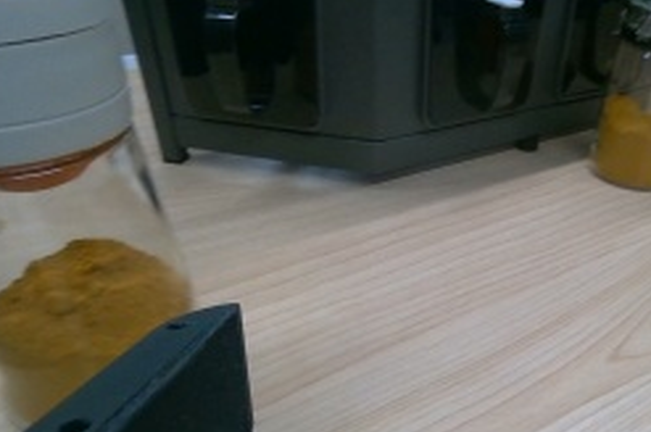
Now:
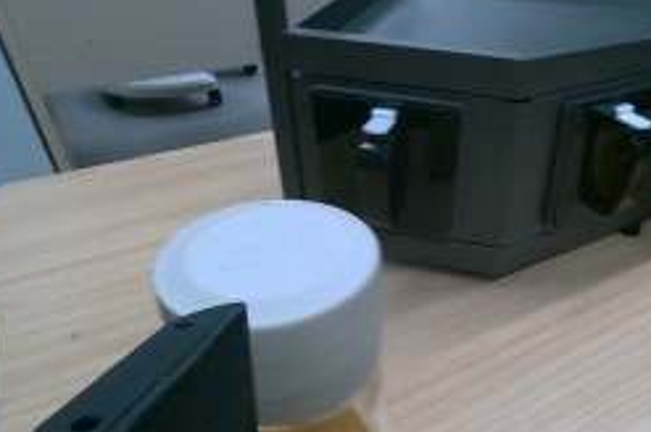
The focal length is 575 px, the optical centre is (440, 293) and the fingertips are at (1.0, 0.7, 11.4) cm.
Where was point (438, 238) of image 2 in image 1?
[306, 132]
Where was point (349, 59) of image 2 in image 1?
out of view
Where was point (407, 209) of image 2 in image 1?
[272, 103]
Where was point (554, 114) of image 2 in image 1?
out of view
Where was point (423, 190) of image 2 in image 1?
[287, 79]
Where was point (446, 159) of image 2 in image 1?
[300, 29]
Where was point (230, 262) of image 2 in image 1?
out of view
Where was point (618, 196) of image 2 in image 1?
[496, 84]
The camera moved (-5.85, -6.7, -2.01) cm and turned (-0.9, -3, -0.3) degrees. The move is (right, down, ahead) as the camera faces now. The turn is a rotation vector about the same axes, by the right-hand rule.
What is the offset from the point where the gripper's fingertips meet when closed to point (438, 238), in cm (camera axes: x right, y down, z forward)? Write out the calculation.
In image 1: (306, 132)
Lens distortion: small
Corrected for the turn = (306, 132) rotated by (0.9, 3, 0.3) degrees = (338, 123)
Parallax in y = 123 - 238 = -115 px
Pixels from centre = 123 - 293 = -170 px
Depth = (focal length * move down - pixels from centre * move ahead) / parallax = (575 * (-6.7) - (-170) * (-2.01)) / (-115) = (-3852.5 - 341.7) / (-115) = -4194.2 / (-115) = 36.5 cm
Right of the camera = (x - centre x) * depth / focal length = (438 - 440) * 36.5 / 575 = -0.1 cm
Down from the camera = (y - centre y) * depth / focal length = (238 - 293) * 36.5 / 575 = -3.5 cm
From the fingertips = (right, down, depth) - fingertips = (-0.1, -3.5, 36.5) - (1.0, 0.7, 11.4) = (-1.1, -4.2, 25.1) cm
Would closing now pinch that exact spot? no
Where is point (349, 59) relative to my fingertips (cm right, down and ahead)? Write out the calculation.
In image 1: out of view, so can't triangulate
Estimated depth: about 28.9 cm
Right of the camera = (x - centre x) * depth / focal length = (349 - 440) * 28.9 / 575 = -4.6 cm
Down from the camera = (y - centre y) * depth / focal length = (59 - 293) * 28.9 / 575 = -11.8 cm
From the fingertips = (right, down, depth) - fingertips = (-4.6, -11.8, 28.9) - (1.0, 0.7, 11.4) = (-5.6, -12.5, 17.5) cm
Would closing now pinch that exact spot? no
